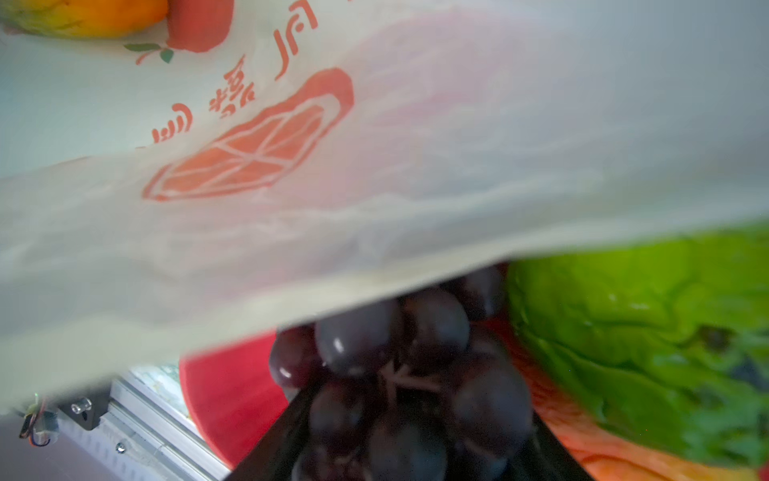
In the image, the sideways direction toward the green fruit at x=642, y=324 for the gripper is right.
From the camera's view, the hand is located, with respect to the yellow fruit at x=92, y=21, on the right.
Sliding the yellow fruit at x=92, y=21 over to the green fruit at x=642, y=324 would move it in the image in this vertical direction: down.
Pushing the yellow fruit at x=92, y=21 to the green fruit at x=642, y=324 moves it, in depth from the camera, closer
